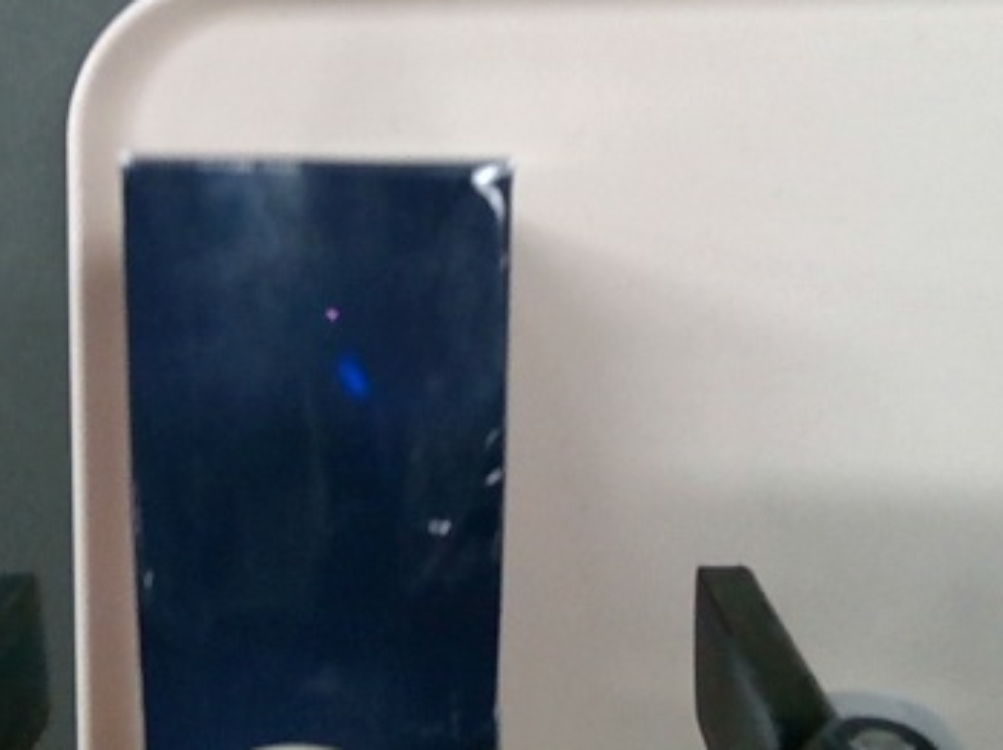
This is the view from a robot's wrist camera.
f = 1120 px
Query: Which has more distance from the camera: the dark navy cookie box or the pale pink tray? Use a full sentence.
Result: Of the pair the pale pink tray and the dark navy cookie box, the one farther out is the pale pink tray.
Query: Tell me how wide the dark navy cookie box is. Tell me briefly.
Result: The dark navy cookie box is roughly 0.059 m across.
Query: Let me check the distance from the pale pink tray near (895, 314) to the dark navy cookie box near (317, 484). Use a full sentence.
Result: distance from the pale pink tray to the dark navy cookie box is roughly 0.140 m
